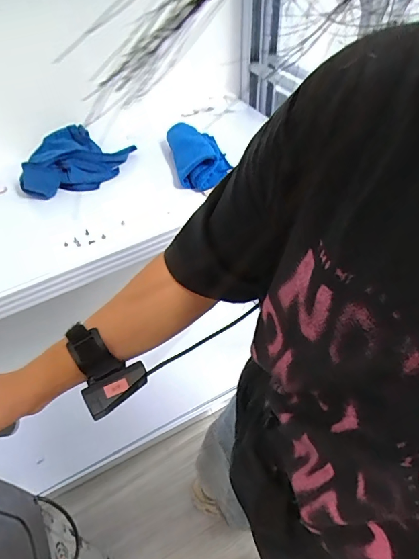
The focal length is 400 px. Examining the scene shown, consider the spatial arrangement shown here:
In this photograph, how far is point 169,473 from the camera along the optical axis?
1.325m

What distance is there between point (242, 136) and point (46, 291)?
72.4 cm

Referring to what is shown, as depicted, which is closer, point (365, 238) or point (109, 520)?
point (365, 238)

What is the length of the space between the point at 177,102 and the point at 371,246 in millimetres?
908

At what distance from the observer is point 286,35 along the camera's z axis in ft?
3.391

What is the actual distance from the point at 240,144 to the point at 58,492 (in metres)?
1.166

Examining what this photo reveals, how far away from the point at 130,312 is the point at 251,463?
0.747 ft

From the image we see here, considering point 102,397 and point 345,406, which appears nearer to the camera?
point 345,406

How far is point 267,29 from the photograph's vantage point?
1002 millimetres

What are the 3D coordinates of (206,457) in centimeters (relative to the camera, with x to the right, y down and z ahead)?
(-0.7, 38.9, 87.6)

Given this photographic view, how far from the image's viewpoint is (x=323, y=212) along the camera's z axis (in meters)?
0.279

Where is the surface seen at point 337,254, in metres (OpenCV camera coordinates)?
(0.089, -0.017, 0.277)

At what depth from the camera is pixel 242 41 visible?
1029mm

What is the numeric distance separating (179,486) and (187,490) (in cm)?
2.9

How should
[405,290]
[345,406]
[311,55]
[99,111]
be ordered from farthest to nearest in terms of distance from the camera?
[311,55] → [99,111] → [345,406] → [405,290]

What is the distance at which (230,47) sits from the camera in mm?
1025

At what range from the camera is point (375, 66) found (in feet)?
0.794

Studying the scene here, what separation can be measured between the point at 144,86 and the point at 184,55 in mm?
117

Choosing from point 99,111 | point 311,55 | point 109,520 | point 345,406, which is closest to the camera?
point 345,406

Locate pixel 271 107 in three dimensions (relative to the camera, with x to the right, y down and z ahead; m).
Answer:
(0.179, -0.497, 1.155)

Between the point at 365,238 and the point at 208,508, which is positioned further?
the point at 208,508

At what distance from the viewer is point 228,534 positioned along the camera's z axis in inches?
47.17

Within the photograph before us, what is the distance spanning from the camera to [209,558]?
1161 mm
